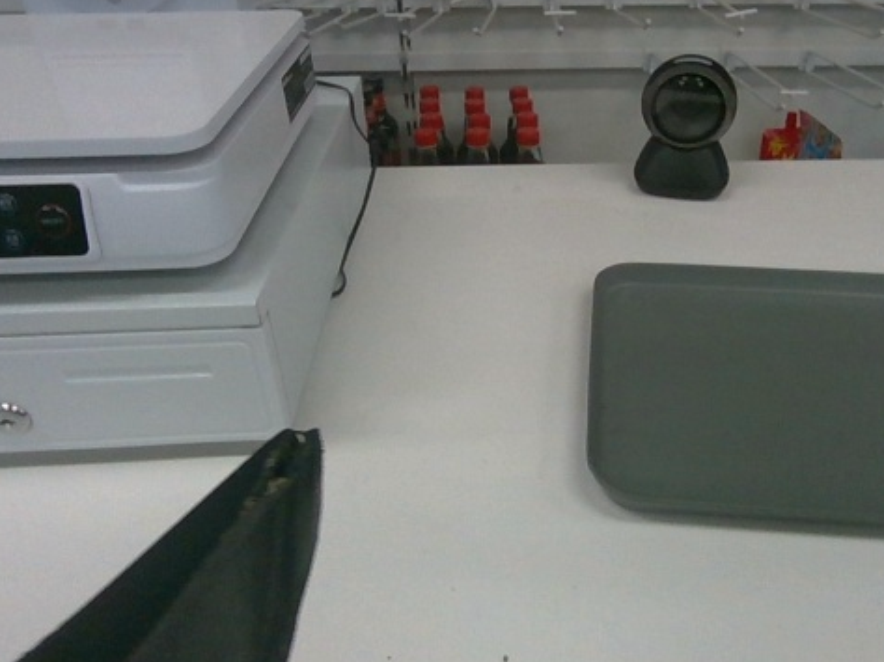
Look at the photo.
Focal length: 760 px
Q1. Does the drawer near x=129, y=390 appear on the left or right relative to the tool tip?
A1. Left

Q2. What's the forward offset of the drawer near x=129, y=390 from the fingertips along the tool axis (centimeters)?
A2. 24.0cm

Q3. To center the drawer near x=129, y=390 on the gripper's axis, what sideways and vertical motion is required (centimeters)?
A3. Left 22.5cm and down 18.6cm

